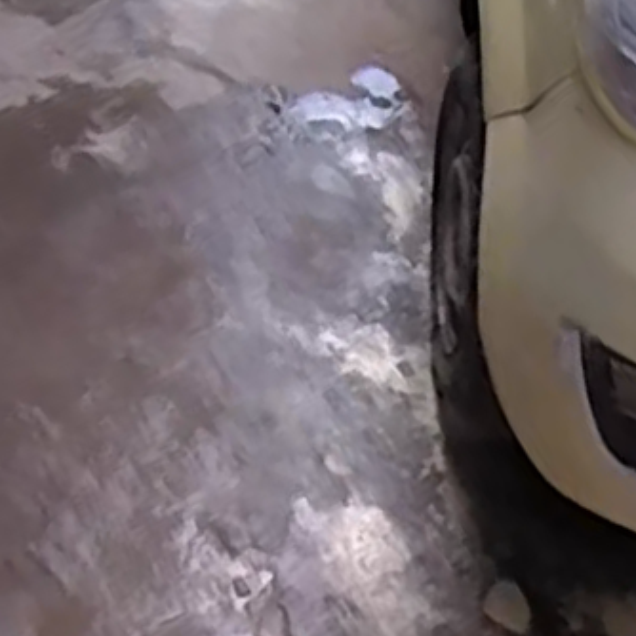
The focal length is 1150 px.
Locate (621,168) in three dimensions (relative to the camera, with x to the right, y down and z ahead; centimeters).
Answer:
(32.1, -16.0, 122.2)

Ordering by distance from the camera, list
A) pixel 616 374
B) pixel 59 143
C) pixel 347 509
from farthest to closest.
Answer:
pixel 59 143 → pixel 347 509 → pixel 616 374

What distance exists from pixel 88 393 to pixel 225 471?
0.303 metres

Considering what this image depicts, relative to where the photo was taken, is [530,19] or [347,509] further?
[347,509]

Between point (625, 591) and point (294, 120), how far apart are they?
4.368ft

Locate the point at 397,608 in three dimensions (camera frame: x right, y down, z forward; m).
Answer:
(0.114, 0.419, 1.782)

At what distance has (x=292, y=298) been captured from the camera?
226.3 centimetres

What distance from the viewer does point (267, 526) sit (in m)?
1.859

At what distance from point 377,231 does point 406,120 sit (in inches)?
20.11

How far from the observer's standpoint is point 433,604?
5.856ft

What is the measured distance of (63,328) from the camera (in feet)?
7.066

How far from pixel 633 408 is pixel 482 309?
12.48 inches

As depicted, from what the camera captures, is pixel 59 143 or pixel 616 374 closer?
pixel 616 374

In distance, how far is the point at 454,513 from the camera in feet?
6.221

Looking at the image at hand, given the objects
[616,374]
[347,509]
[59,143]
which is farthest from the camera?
[59,143]

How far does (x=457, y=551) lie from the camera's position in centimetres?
184.8

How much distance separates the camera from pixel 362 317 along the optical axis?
2.227 metres

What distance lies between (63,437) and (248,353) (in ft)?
1.237

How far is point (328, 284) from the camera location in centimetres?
229.1

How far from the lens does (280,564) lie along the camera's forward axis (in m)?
1.812

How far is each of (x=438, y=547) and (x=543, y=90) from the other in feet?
2.656

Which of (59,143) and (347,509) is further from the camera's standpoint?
(59,143)

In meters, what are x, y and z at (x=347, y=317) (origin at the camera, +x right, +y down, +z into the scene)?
(0.055, -0.006, 2.225)
